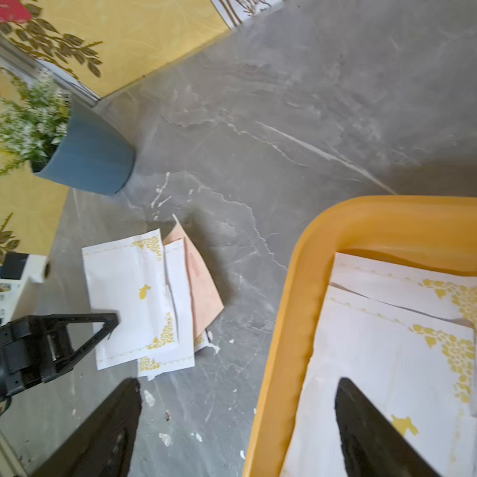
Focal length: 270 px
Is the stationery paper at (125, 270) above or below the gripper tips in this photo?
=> The stationery paper at (125, 270) appears above the gripper tips in the photo.
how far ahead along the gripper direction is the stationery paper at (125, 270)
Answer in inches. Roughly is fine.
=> 9 in in the pointing direction.
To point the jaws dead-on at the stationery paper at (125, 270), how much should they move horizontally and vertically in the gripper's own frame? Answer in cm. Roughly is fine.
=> Move the gripper 14 cm left and 10 cm down.
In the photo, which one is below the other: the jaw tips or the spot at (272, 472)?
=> The spot at (272, 472) appears below the jaw tips in the photo.
